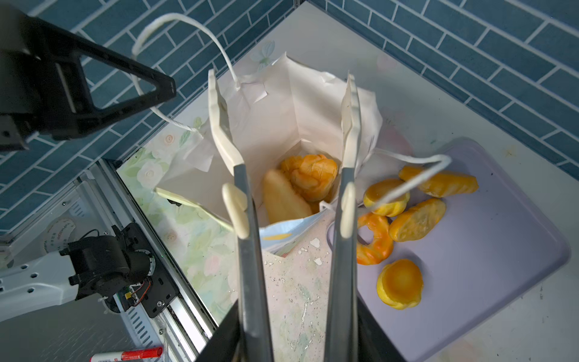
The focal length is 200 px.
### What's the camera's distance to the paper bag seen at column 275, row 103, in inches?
10.5

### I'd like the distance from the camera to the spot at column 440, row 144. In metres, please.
0.453

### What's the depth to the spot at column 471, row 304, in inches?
14.7

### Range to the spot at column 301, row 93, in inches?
9.9

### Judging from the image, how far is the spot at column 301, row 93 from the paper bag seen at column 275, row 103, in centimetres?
3.7

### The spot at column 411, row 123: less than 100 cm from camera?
Yes.

